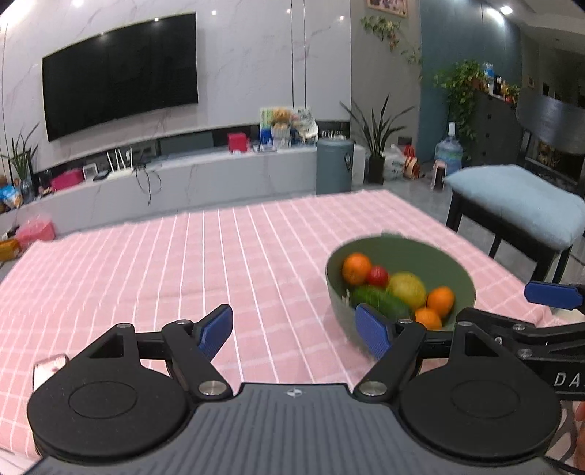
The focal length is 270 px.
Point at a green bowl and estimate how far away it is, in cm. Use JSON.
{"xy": [395, 253], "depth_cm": 40.2}
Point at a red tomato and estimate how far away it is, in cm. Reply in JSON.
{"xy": [376, 277], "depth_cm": 33.8}
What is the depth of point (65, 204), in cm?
143.0
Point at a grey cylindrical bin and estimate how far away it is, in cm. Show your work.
Location: (333, 154)
Endpoints: (316, 166), (352, 167)
Size in the image = √((352 − 316)² + (167 − 166)²) = 36 px
Actual size ≈ 23.6 cm
Depth = focal length × actual size / size in the image = 270 × 23.6 / 36 = 177.0 cm
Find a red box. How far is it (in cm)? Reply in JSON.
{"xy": [236, 140], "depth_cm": 180.5}
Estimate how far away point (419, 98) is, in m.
2.113
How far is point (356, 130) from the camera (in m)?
2.092
